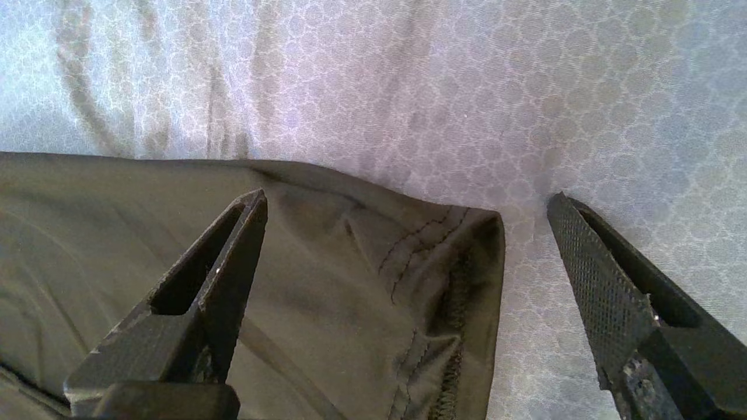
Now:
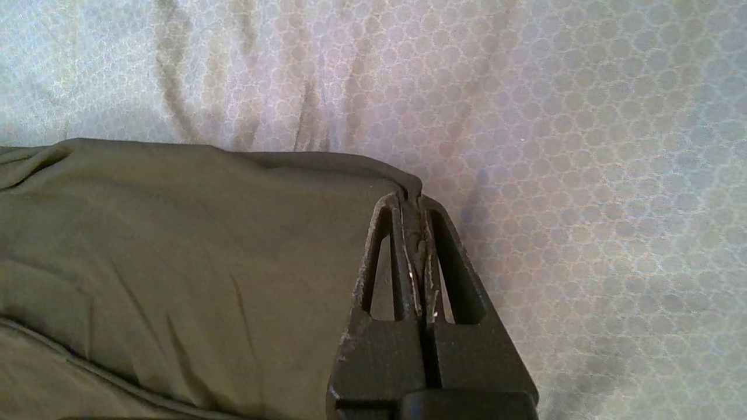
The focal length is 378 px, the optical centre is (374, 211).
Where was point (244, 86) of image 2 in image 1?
[150, 77]
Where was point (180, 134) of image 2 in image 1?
[93, 139]
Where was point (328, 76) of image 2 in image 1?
[232, 56]
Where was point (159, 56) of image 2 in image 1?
[59, 51]
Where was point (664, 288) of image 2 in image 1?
hidden
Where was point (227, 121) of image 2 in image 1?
[136, 120]
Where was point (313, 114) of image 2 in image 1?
[224, 104]
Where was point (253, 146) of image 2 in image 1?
[168, 147]
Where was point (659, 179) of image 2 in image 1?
[641, 156]
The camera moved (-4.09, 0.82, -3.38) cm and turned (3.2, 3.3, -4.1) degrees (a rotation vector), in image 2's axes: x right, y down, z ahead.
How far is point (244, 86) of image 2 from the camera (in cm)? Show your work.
Match in image 1: (150, 77)
Lens distortion: small
Without the rotation = (150, 77) rotated by (-3.2, -3.3, 4.1) degrees = (134, 79)
Disparity in x = 134 - 244 = -110 px
Pixels from centre = 134 - 374 = -240 px
Depth = (focal length * move right - pixels from centre * move ahead) / disparity = (378 * (-4.09) - (-240) * (-3.38)) / (-110) = (-1546.02 - 811.2) / (-110) = -2357.22 / (-110) = 21.4 cm
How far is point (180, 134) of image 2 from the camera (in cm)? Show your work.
Match in image 1: (93, 139)
Lens distortion: small
Without the rotation = (93, 139) rotated by (-3.2, -3.3, 4.1) degrees = (66, 137)
Disparity in x = 66 - 180 = -114 px
Pixels from centre = 66 - 374 = -308 px
Depth = (focal length * move right - pixels from centre * move ahead) / disparity = (378 * (-4.09) - (-308) * (-3.38)) / (-114) = (-1546.02 - 1041.04) / (-114) = -2587.06 / (-114) = 22.7 cm
